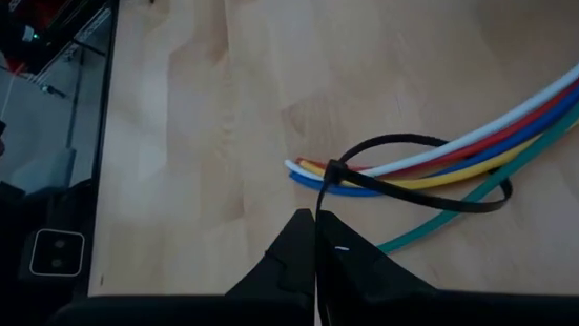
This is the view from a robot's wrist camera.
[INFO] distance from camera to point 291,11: 27.8 centimetres.
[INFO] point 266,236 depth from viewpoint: 22.5 centimetres.
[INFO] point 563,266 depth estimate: 13.9 centimetres.
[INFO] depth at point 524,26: 17.5 centimetres.
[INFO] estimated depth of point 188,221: 27.2 centimetres.
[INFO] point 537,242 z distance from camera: 14.6 centimetres.
